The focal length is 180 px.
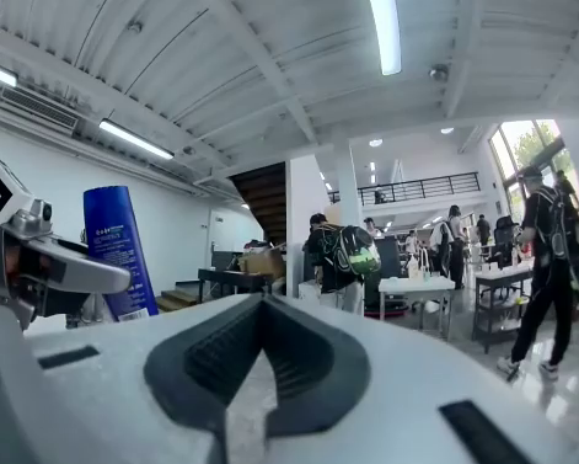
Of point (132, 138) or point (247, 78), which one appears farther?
point (132, 138)

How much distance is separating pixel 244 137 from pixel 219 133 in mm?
394

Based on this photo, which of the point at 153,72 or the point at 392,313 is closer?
the point at 153,72

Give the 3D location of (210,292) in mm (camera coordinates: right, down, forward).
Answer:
(-1347, 1086, 3058)

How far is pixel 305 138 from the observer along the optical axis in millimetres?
2585

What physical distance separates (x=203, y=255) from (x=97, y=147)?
11.506ft

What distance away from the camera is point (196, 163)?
3.242m

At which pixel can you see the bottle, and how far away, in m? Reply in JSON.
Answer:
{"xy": [116, 249], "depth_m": 0.133}

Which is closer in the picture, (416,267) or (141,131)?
(416,267)

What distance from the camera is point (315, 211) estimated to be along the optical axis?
4034 mm

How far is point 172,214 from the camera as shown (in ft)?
12.380

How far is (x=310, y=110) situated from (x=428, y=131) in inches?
65.38

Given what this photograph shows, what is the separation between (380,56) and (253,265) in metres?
2.874

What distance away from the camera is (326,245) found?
1.600 m

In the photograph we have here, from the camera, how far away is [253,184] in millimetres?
3837

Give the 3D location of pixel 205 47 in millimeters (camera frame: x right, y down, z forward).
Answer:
(-722, -1679, 1103)

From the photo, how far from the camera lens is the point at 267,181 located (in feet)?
12.221

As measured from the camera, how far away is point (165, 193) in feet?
11.723
